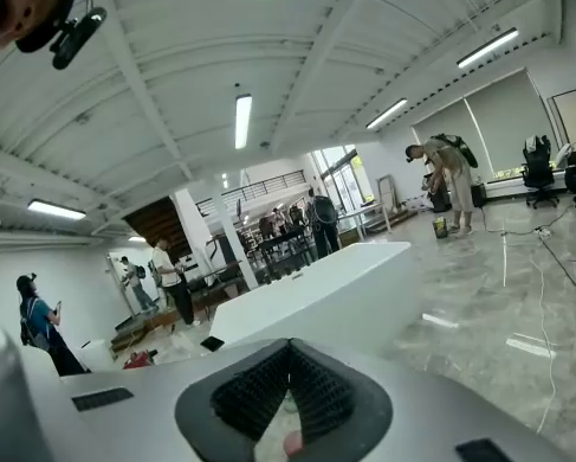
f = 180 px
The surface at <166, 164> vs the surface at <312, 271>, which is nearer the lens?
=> the surface at <312, 271>
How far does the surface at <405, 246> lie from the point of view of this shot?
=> approximately 1.12 meters
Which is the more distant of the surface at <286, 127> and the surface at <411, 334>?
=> the surface at <286, 127>
